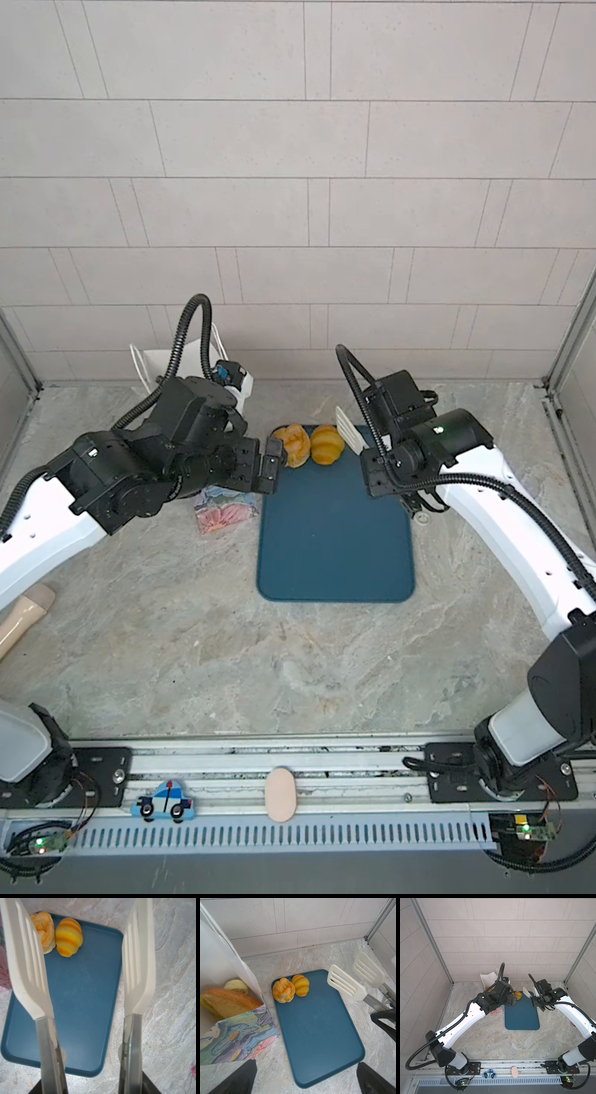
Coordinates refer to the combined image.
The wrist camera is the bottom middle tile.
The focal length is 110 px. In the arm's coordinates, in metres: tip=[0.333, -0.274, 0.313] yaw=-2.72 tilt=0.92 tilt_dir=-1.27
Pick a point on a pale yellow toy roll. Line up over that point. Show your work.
Pale yellow toy roll: pixel (236, 985)
Spot straight below the gripper: (291, 1060)
Error right in the image ≈ -0.158 m
Error up in the image ≈ 0.168 m
Image right, in the arm's axes = (cos(yaw), sin(yaw)) = (cos(-2.72), sin(-2.72)) = (-0.912, -0.409)
Image up, in the arm's axes = (-sin(yaw), cos(yaw)) = (0.409, -0.912)
Move = error right × image right + error up × image up = -0.158 × (-0.912, -0.409) + 0.168 × (0.409, -0.912) = (0.213, -0.089) m
Target = tip + move = (0.333, -0.274) + (0.213, -0.089) = (0.546, -0.363) m
Length of the move = √(0.213² + (-0.089)²) = 0.231 m
Lined up to begin with (within 0.02 m)? 0.231 ≥ 0.02, so no
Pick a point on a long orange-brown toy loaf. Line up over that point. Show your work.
Long orange-brown toy loaf: pixel (230, 1001)
Spot straight below the gripper: (291, 1060)
Error right in the image ≈ -0.148 m
Error up in the image ≈ 0.114 m
Image right, in the arm's axes = (cos(yaw), sin(yaw)) = (cos(-2.72), sin(-2.72)) = (-0.912, -0.409)
Image up, in the arm's axes = (-sin(yaw), cos(yaw)) = (0.409, -0.912)
Move = error right × image right + error up × image up = -0.148 × (-0.912, -0.409) + 0.114 × (0.409, -0.912) = (0.182, -0.043) m
Target = tip + move = (0.333, -0.274) + (0.182, -0.043) = (0.515, -0.317) m
Length of the move = √(0.182² + (-0.043)²) = 0.187 m
Lined up to begin with (within 0.02 m)? 0.187 ≥ 0.02, so no
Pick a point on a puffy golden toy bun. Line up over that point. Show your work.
Puffy golden toy bun: pixel (283, 990)
Spot straight below the gripper: (291, 1060)
Error right in the image ≈ -0.044 m
Error up in the image ≈ 0.214 m
Image right, in the arm's axes = (cos(yaw), sin(yaw)) = (cos(-2.72), sin(-2.72)) = (-0.912, -0.409)
Image up, in the arm's axes = (-sin(yaw), cos(yaw)) = (0.409, -0.912)
Move = error right × image right + error up × image up = -0.044 × (-0.912, -0.409) + 0.214 × (0.409, -0.912) = (0.128, -0.177) m
Target = tip + move = (0.333, -0.274) + (0.128, -0.177) = (0.461, -0.451) m
Length of the move = √(0.128² + (-0.177)²) = 0.218 m
Lined up to begin with (within 0.02 m)? 0.218 ≥ 0.02, so no
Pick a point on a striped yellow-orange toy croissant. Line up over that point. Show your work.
Striped yellow-orange toy croissant: pixel (300, 985)
Spot straight below the gripper: (291, 1060)
Error right in the image ≈ 0.018 m
Error up in the image ≈ 0.241 m
Image right, in the arm's axes = (cos(yaw), sin(yaw)) = (cos(-2.72), sin(-2.72)) = (-0.912, -0.409)
Image up, in the arm's axes = (-sin(yaw), cos(yaw)) = (0.409, -0.912)
Move = error right × image right + error up × image up = 0.018 × (-0.912, -0.409) + 0.241 × (0.409, -0.912) = (0.082, -0.227) m
Target = tip + move = (0.333, -0.274) + (0.082, -0.227) = (0.415, -0.501) m
Length of the move = √(0.082² + (-0.227)²) = 0.241 m
Lined up to begin with (within 0.02 m)? 0.241 ≥ 0.02, so no
